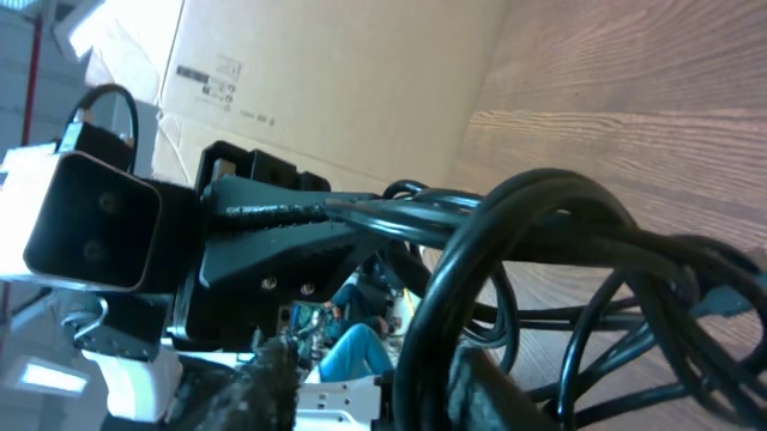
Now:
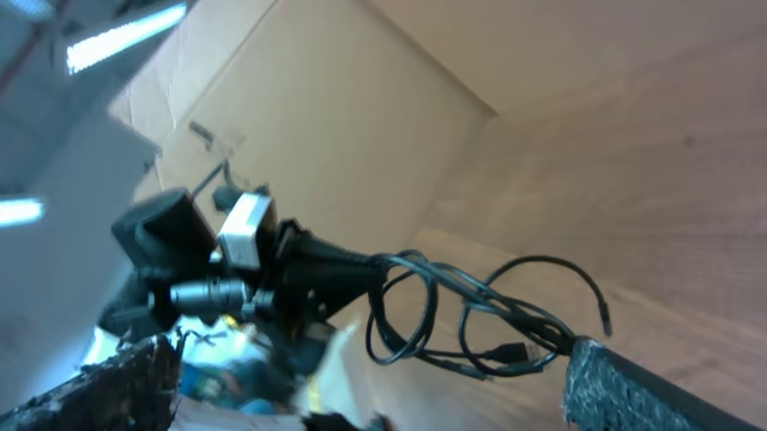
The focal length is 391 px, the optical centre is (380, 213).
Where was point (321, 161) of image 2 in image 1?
[335, 66]
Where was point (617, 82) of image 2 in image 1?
out of view
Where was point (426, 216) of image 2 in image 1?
[475, 97]
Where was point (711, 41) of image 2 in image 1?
out of view
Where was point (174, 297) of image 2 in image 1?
moved
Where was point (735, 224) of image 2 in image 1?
out of view
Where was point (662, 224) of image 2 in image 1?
out of view
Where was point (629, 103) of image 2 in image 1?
out of view
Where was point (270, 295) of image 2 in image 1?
moved
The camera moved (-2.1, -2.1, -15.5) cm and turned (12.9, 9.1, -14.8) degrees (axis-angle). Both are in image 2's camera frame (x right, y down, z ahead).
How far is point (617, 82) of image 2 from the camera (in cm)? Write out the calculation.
Same point in image 1: out of view, so can't triangulate
Depth by eye ≈ 67.8 cm
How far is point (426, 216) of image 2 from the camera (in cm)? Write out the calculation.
Same point in image 1: (475, 97)
Lens distortion: small
Without the rotation = (475, 97) rotated by (-12.9, -9.1, 14.8) degrees = (423, 208)
Disparity in y = 208 - 216 = -8 px, too small to triangulate
Depth by eye ≈ 110.8 cm
